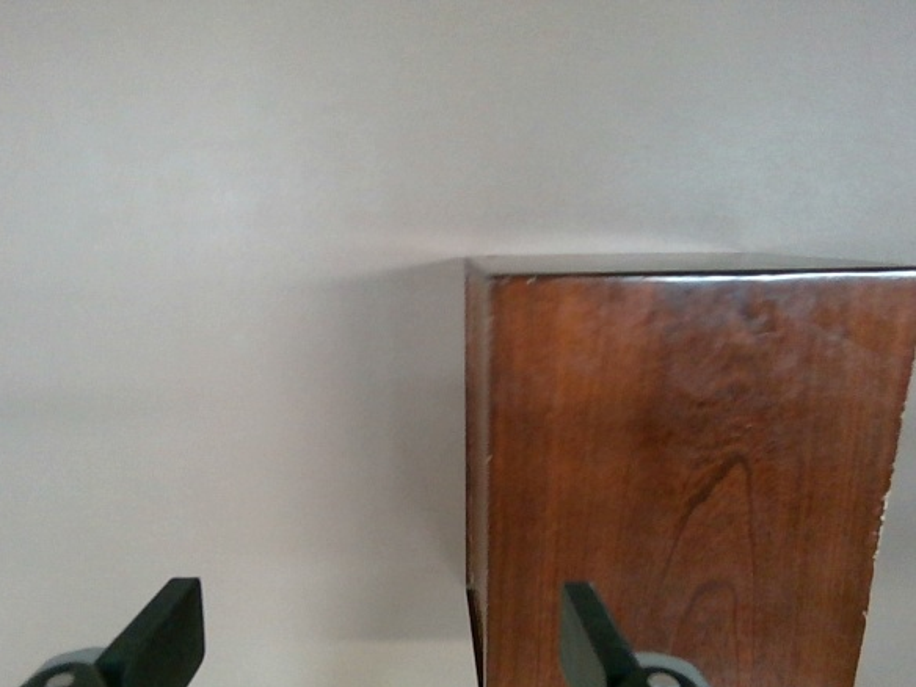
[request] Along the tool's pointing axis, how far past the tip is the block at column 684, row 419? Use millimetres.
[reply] 213
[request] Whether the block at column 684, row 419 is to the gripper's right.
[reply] Yep.
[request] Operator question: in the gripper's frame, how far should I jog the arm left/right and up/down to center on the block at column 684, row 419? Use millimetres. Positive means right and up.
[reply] (174, 21)
